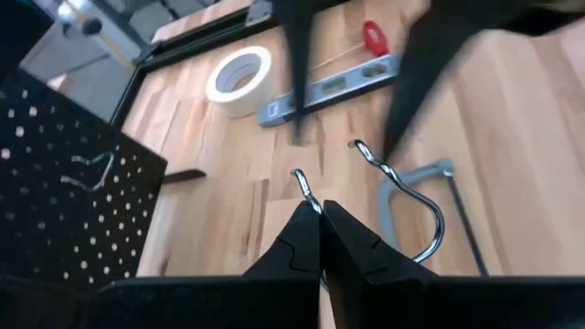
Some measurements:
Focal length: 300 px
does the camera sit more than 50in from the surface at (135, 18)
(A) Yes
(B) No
(A) Yes
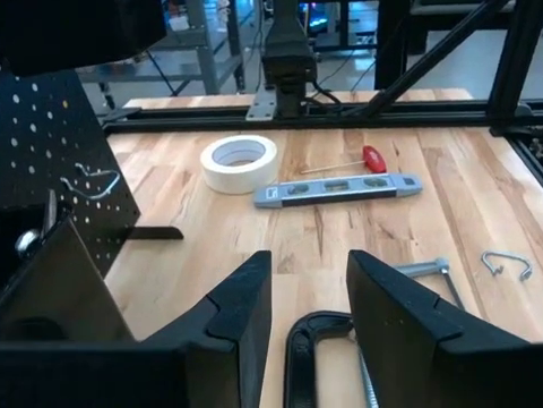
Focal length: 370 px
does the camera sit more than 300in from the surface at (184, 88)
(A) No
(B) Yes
(A) No
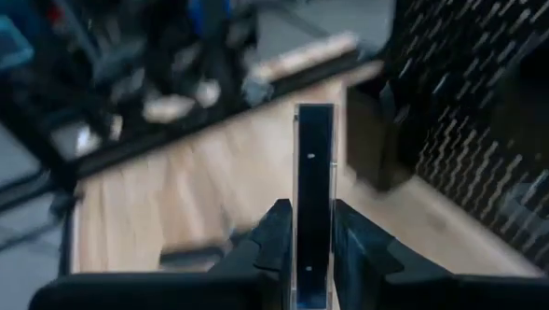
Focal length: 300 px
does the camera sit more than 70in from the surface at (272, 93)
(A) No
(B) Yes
(A) No
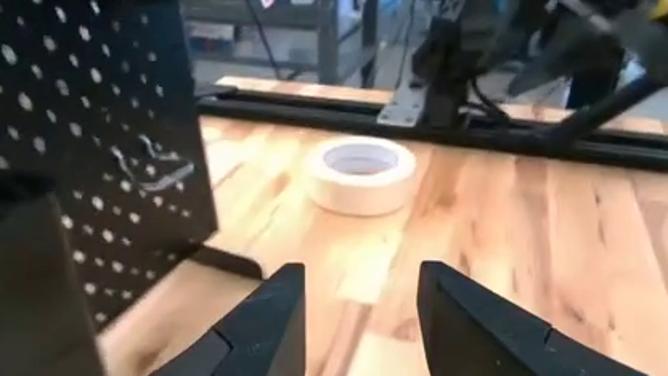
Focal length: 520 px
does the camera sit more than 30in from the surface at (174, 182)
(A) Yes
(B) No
(B) No
